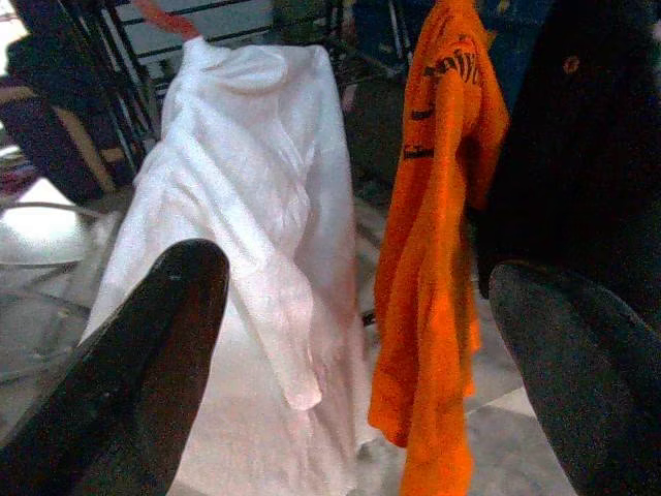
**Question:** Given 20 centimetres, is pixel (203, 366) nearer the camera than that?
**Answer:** Yes

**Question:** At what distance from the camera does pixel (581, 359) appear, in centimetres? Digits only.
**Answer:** 7.0

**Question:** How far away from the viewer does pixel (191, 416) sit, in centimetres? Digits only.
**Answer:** 8.2

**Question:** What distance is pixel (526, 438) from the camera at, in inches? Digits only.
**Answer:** 29.9

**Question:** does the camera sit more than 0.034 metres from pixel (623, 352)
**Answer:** Yes

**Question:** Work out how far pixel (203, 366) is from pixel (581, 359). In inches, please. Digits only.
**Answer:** 2.8

